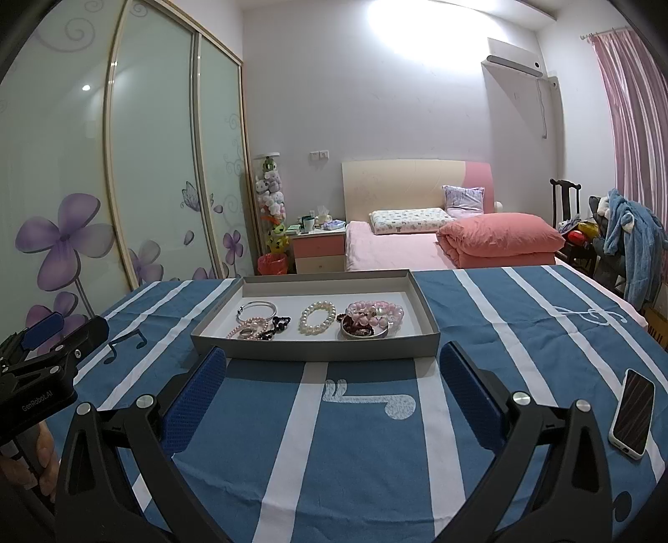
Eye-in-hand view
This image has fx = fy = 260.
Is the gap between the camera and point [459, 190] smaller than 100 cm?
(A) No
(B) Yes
(A) No
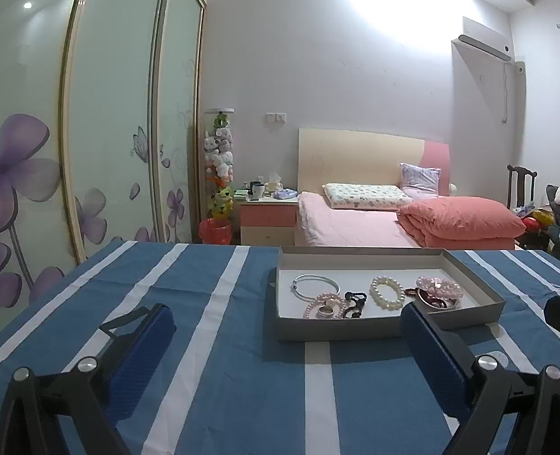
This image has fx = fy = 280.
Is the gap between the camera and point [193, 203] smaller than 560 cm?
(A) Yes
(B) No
(A) Yes
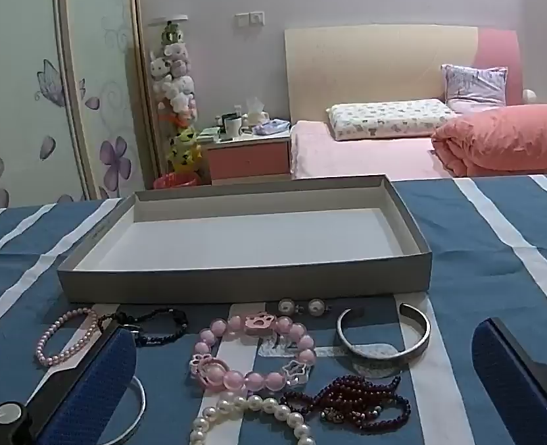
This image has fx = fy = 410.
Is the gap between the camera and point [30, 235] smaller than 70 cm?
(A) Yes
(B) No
(A) Yes
